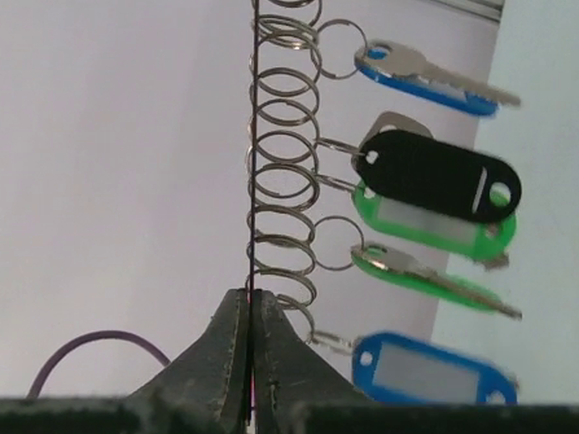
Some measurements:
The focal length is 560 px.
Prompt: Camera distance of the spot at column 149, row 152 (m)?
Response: 0.841 m

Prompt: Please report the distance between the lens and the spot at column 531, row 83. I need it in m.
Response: 0.754 m

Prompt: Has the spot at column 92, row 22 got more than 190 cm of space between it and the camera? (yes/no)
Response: no

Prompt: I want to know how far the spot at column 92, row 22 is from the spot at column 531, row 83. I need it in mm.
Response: 633 mm

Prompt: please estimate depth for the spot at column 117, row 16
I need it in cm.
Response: 84.6 cm

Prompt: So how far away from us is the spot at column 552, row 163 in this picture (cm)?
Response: 65.9 cm

